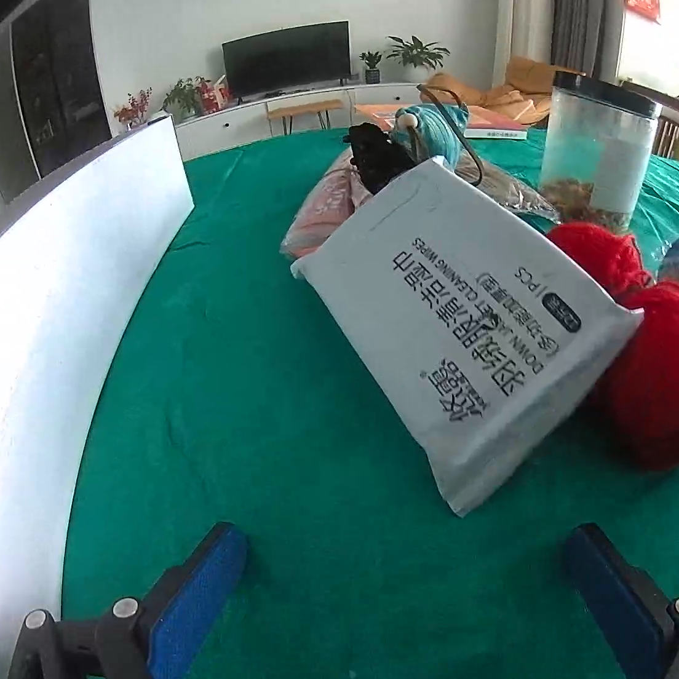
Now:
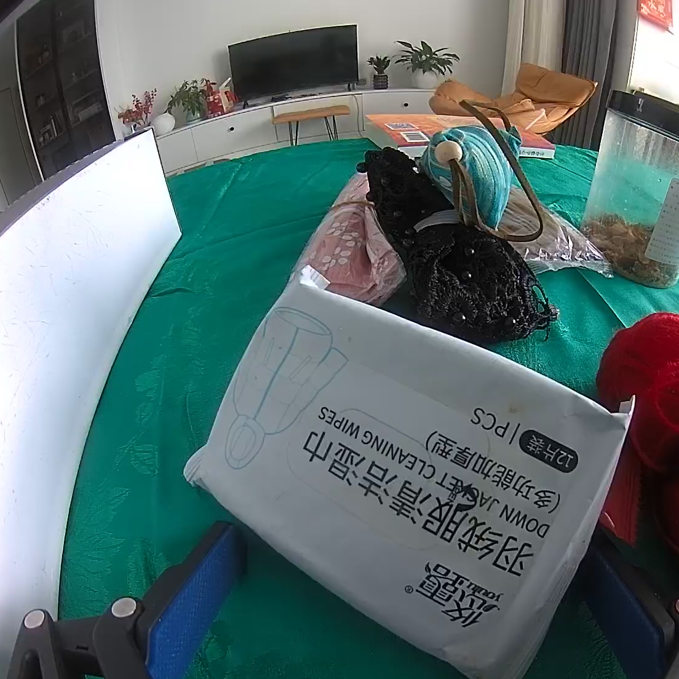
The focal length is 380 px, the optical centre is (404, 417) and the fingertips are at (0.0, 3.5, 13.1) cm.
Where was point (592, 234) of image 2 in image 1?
[547, 192]
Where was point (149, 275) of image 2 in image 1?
[167, 238]
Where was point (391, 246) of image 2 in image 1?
[369, 192]
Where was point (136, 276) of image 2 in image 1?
[155, 239]
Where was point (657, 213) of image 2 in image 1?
[596, 168]
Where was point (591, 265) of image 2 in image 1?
[540, 213]
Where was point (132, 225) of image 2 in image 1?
[151, 197]
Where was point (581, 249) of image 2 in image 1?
[531, 201]
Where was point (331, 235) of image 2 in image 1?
[324, 191]
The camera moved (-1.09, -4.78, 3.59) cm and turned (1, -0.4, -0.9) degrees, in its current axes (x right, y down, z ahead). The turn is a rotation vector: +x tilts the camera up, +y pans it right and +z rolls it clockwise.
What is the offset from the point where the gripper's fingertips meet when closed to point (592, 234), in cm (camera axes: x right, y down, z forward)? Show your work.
Match in image 1: (547, 192)
Lens distortion: too large to triangulate
Depth ≈ 20.9 cm
Right of the camera ≈ 12.5 cm
Down from the camera ≈ -12.2 cm
Offset = (right, down, depth) - fingertips = (12.5, -12.2, 20.9) - (0.0, 3.5, 13.1) = (12.5, -15.7, 7.8) cm
If I closed now, would that point be between the fingertips? no
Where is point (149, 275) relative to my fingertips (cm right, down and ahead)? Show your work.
Match in image 1: (167, 238)
Lens distortion: too large to triangulate
Depth ≈ 19.4 cm
Right of the camera ≈ -16.6 cm
Down from the camera ≈ -9.2 cm
Offset = (right, down, depth) - fingertips = (-16.6, -9.2, 19.4) - (0.0, 3.5, 13.1) = (-16.6, -12.7, 6.3) cm
If I closed now, would that point be between the fingertips? no
